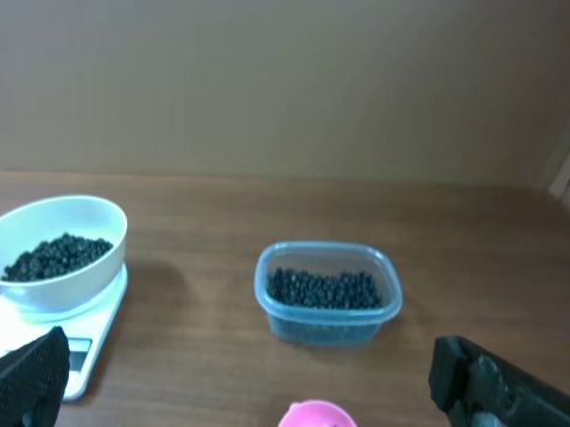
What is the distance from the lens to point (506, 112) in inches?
27.75

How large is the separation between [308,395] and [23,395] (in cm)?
36.8

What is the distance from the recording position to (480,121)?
28.09 inches

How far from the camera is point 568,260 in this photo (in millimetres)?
613

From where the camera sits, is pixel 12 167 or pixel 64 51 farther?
pixel 12 167

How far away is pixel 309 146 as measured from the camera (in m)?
0.733

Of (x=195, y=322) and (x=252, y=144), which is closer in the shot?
(x=195, y=322)

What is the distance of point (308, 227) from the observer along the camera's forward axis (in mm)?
643

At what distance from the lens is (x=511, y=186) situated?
2.606ft

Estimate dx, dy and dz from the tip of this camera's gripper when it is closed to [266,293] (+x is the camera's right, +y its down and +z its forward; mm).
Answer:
(-13, 51, 318)

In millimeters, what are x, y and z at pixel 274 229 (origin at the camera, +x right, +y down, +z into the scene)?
(-18, 26, 631)

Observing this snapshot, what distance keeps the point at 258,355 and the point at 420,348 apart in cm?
18.9

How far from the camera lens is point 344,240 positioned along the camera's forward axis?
0.619 metres

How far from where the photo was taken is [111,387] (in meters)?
0.388

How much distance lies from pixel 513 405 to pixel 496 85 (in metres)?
0.728

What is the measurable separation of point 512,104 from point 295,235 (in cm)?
44.8

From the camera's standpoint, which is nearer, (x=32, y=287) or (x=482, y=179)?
(x=32, y=287)

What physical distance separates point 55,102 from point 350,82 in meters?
0.531

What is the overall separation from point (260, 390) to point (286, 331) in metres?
0.068

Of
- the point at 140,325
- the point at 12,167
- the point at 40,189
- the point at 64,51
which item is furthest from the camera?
the point at 12,167

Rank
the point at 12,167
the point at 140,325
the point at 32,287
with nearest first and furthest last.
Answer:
the point at 32,287 < the point at 140,325 < the point at 12,167

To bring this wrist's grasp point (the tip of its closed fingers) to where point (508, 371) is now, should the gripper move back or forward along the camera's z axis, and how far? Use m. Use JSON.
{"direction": "back", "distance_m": 0.018}

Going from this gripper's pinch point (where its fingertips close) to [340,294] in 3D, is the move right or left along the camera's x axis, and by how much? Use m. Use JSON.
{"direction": "right", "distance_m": 0.074}

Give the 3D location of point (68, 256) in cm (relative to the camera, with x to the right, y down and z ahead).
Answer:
(-27.1, 5.4, 46.0)

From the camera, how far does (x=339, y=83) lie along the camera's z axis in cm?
66.7

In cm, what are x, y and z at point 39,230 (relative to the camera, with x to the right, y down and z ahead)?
(-32.2, 2.3, 48.0)

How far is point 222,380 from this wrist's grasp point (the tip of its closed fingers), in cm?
34.7
